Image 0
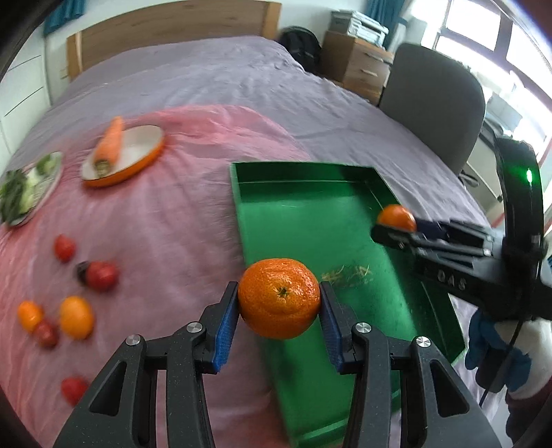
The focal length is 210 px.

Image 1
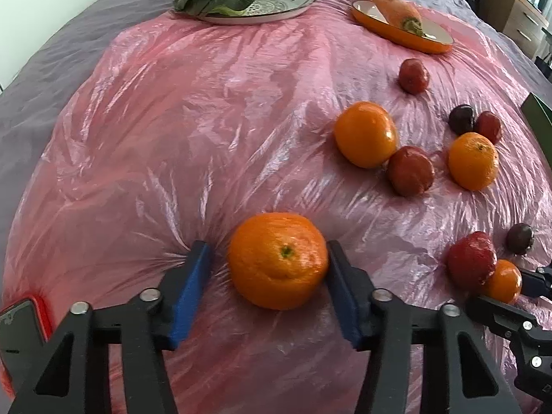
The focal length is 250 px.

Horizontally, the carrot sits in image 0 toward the left.
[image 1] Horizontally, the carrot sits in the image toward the right.
